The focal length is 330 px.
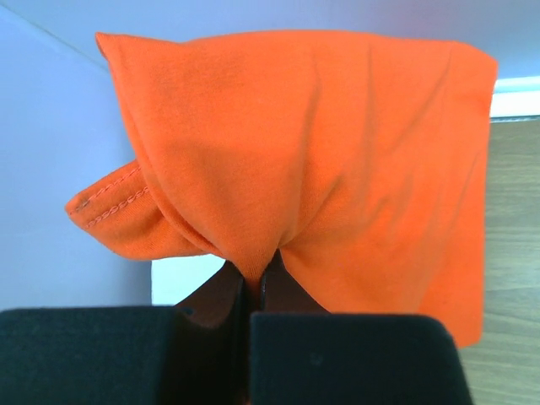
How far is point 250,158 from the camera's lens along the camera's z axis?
11.7cm

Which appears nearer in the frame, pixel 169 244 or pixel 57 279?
pixel 169 244

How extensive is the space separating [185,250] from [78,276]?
214 millimetres

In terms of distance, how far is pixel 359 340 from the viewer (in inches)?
1.21

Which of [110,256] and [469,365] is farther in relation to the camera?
[110,256]

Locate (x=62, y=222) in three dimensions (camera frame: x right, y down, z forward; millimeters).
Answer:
(-169, 13, 265)

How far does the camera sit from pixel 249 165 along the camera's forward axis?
115 millimetres

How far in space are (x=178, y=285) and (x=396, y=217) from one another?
0.21 m

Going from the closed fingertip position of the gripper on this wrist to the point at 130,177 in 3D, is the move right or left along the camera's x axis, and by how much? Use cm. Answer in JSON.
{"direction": "left", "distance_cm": 4.3}

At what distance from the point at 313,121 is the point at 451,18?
0.14 m

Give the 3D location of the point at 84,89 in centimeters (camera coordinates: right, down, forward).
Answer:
(-16.0, -10.0, 28.0)

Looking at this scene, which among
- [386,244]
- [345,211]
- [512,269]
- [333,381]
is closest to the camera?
[333,381]

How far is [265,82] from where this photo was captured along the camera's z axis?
133 millimetres

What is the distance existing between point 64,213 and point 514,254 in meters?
0.36

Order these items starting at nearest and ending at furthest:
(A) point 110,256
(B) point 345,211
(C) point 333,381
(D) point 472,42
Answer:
(C) point 333,381 → (B) point 345,211 → (D) point 472,42 → (A) point 110,256

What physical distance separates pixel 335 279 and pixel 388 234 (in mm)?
44

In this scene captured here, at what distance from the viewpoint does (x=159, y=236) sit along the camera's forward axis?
11.9 centimetres

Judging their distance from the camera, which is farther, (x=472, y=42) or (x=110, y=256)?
(x=110, y=256)

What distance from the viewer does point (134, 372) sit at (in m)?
0.03

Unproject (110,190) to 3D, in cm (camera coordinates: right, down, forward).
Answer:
(-5.6, -0.6, 11.3)

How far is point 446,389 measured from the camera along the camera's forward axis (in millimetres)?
28

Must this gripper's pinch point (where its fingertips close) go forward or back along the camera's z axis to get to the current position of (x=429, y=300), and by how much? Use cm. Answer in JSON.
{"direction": "forward", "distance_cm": 6.5}

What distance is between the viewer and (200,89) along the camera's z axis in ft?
0.39

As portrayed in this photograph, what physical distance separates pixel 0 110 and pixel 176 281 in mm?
187

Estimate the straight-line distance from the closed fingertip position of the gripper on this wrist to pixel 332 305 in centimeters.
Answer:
4.6

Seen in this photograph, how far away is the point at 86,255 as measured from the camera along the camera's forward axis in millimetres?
287

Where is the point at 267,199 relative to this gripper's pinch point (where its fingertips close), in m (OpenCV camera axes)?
(0.005, -0.021, -0.036)
